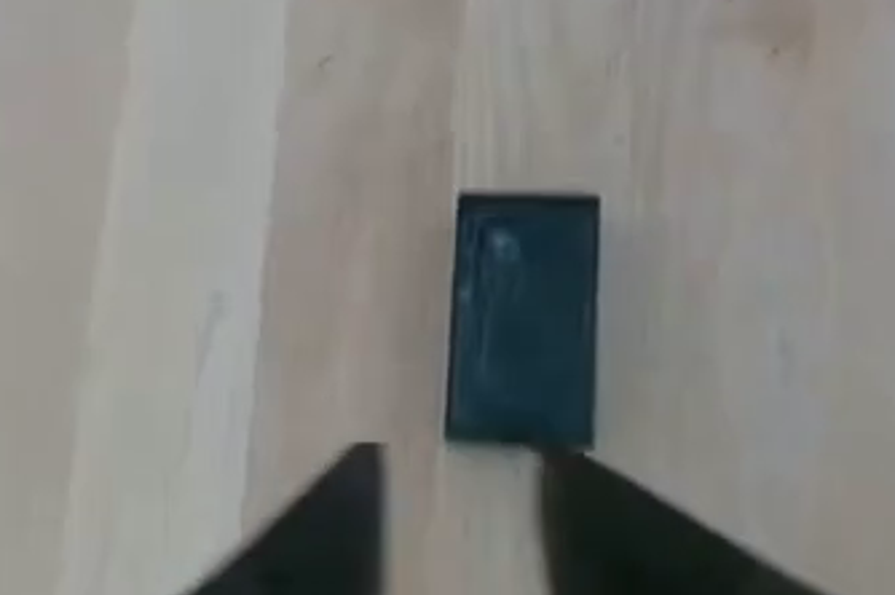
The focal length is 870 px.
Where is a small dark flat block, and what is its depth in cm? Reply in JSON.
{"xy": [529, 320], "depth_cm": 19.7}
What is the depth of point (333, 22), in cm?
23.5
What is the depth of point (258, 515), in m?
0.21
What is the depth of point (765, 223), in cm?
21.2
